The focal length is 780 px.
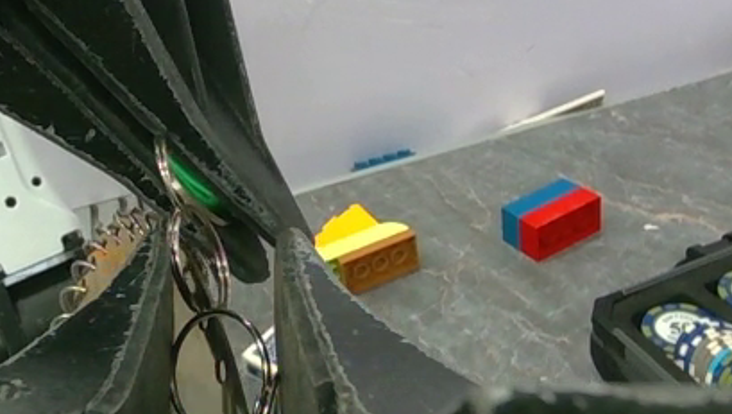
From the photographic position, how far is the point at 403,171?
74.5cm

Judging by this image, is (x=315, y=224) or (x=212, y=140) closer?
(x=212, y=140)

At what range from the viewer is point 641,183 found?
2.254 feet

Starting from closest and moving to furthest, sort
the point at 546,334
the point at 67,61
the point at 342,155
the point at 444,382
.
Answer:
the point at 444,382
the point at 67,61
the point at 546,334
the point at 342,155

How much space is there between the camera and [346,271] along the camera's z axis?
0.596 meters

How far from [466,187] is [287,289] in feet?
1.978

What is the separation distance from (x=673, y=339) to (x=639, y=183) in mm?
252

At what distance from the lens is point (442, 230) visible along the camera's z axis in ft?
2.169

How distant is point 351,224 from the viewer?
0.627 metres

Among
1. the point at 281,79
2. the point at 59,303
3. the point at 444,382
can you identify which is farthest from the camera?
the point at 281,79

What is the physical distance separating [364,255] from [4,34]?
1.566 feet

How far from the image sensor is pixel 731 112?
76.8cm

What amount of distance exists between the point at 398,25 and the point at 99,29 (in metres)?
0.665

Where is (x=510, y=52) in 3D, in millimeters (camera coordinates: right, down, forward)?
(147, -161, 832)

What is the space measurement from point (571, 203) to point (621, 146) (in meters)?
0.153

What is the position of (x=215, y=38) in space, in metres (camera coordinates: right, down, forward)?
(-0.036, -0.040, 0.179)

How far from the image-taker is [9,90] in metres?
0.133

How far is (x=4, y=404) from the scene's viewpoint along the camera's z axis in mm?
66

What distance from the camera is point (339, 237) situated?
0.614 meters

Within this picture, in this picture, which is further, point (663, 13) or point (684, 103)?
point (663, 13)

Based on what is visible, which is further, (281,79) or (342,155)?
(342,155)

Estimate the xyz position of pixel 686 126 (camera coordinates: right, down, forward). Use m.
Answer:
(0.286, -0.075, 0.757)

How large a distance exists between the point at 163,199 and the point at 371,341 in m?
0.073
